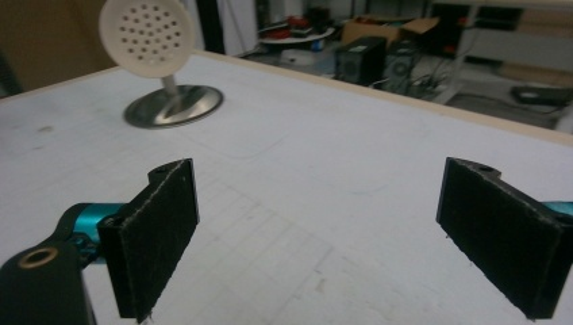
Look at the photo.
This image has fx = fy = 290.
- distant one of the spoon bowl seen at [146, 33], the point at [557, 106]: point at [557, 106]
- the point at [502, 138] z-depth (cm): 32.1
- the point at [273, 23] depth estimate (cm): 296.7
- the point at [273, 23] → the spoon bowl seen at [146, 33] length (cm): 290.0
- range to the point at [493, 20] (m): 1.595
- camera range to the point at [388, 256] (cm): 20.9
